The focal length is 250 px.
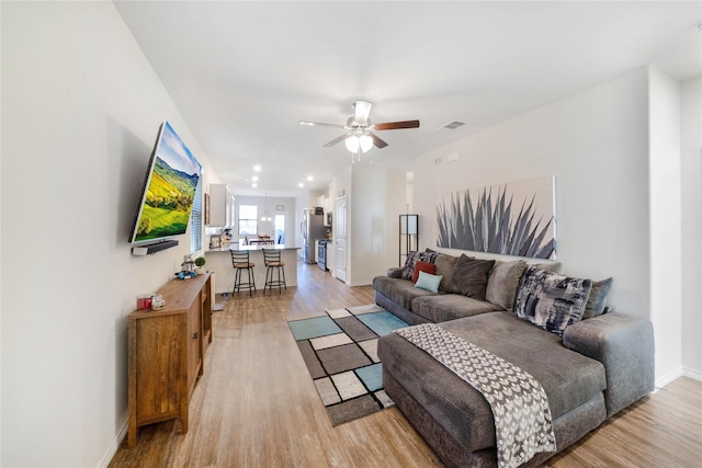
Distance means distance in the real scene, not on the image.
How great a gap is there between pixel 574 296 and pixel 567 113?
200 cm

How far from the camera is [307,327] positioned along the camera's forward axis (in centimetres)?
363

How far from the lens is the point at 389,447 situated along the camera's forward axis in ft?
5.44

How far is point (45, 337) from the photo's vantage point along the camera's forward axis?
1.08m

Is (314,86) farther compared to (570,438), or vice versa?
(314,86)

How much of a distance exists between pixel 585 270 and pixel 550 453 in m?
1.94

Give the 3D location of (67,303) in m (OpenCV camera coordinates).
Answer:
(-1.37, 0.33, 1.21)

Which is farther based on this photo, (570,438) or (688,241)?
(688,241)

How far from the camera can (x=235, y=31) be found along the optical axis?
1823 millimetres

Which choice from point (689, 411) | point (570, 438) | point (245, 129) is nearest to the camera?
point (570, 438)

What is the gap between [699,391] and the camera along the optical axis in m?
2.17

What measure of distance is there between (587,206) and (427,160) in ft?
8.85

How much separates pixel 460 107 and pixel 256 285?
516 cm

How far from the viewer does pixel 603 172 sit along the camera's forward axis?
2.50 meters

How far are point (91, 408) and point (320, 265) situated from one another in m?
7.24

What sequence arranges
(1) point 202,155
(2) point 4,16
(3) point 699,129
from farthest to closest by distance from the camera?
(1) point 202,155 > (3) point 699,129 > (2) point 4,16

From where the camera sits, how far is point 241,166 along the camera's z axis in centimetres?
588

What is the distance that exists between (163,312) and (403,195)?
5.62 m

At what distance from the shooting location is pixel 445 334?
82.4 inches

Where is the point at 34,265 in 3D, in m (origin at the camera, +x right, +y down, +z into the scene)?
(-1.30, 0.13, 1.03)

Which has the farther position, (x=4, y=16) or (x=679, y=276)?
(x=679, y=276)

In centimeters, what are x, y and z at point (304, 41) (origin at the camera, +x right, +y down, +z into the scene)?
(-36, -147, 192)

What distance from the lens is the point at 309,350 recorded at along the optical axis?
2957mm
